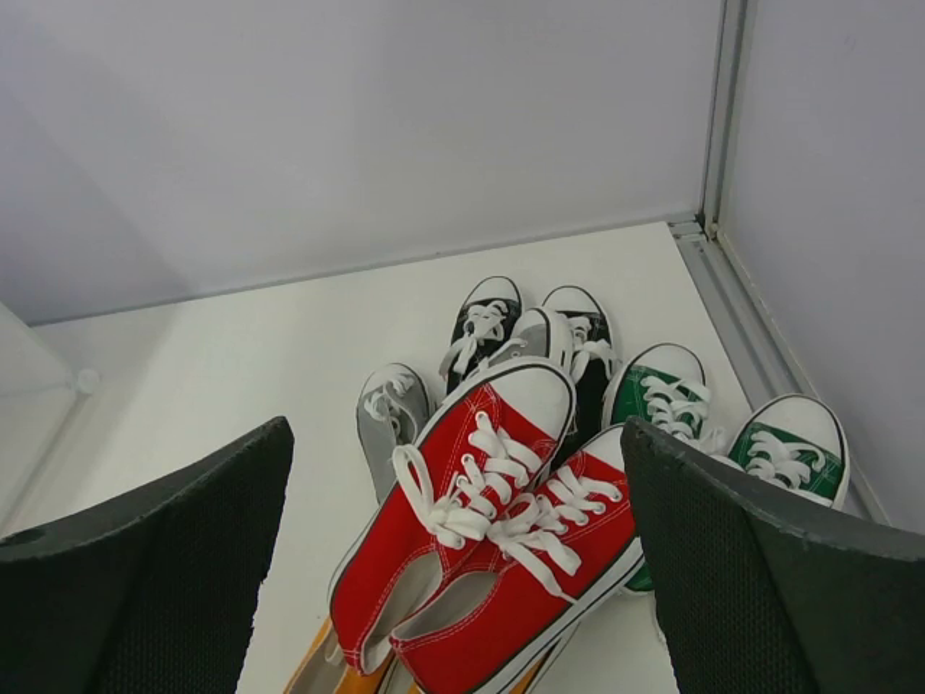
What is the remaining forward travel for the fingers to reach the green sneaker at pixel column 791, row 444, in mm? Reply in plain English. For the fingertips to be even with the green sneaker at pixel column 791, row 444, the arm must advance 159 millimetres.
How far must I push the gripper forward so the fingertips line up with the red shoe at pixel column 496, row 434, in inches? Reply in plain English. The approach-axis offset between the TCP and the red shoe at pixel column 496, row 434 is 5.4 inches.
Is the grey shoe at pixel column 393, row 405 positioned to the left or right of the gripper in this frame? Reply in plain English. To center on the grey shoe at pixel column 393, row 405, the arm must translate left.
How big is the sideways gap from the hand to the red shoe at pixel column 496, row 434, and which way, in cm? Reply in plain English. The lateral offset of the red shoe at pixel column 496, row 434 from the gripper fingertips is 2.9 centimetres right.
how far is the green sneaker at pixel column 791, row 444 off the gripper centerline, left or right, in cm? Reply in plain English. I need to move sideways to line up with the green sneaker at pixel column 791, row 444, and the move is 27.9 centimetres right.
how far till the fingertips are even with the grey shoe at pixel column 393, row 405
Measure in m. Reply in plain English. The remaining forward travel before the fingers are even with the grey shoe at pixel column 393, row 405 is 0.231 metres.
